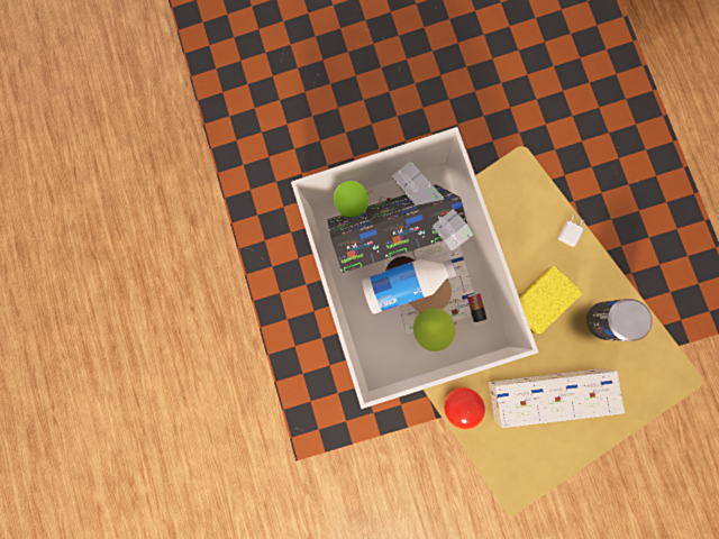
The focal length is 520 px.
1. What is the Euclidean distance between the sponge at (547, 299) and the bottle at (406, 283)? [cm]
They're about 31 cm apart.
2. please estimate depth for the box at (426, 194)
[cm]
It's 87 cm away.
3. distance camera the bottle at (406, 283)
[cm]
The camera is 85 cm from the bottle at (406, 283).
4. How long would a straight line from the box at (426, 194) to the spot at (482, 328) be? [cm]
Just about 30 cm.
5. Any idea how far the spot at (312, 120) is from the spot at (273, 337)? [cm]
Roughly 46 cm in a straight line.
